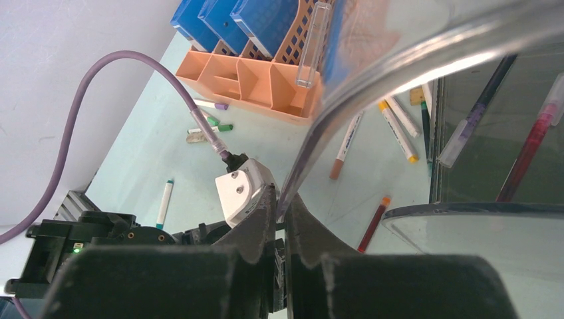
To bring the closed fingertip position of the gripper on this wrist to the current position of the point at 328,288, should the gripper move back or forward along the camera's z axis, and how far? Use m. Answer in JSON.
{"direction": "back", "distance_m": 0.117}

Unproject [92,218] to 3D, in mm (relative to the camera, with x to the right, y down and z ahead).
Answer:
(-184, 57, 273)

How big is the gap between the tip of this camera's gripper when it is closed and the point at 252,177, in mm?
95

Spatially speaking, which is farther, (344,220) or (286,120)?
(286,120)

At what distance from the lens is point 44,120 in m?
0.731

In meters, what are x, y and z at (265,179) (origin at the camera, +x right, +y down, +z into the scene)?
(-0.016, 0.017, 0.245)

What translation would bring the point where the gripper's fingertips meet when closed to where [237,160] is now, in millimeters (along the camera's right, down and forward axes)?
(-41, -16, 112)

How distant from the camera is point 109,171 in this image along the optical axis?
761 mm

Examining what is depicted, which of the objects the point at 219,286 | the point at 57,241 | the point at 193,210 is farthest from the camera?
the point at 193,210

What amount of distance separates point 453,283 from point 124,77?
99.1 cm

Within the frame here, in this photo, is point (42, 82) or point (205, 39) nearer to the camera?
point (205, 39)

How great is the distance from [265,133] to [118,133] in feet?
1.673

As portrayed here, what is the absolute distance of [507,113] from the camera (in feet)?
1.136

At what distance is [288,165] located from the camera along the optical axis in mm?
486

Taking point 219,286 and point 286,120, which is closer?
point 219,286

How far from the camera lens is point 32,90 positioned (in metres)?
0.696

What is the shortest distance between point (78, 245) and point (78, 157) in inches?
28.25

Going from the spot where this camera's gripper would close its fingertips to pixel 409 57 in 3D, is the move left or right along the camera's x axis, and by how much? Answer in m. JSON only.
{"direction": "right", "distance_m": 0.029}

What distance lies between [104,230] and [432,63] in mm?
285

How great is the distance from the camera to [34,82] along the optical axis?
2.279 feet

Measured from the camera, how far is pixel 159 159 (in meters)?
0.666

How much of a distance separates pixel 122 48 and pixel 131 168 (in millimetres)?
371

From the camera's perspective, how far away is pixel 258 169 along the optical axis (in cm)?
24.5

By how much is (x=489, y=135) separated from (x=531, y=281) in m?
0.165

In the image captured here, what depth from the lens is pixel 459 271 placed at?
3.2cm

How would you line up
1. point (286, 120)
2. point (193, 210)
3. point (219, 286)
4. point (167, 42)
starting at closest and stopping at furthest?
point (219, 286)
point (286, 120)
point (193, 210)
point (167, 42)

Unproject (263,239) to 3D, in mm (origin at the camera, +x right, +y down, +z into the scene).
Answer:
(-6, 23, 82)
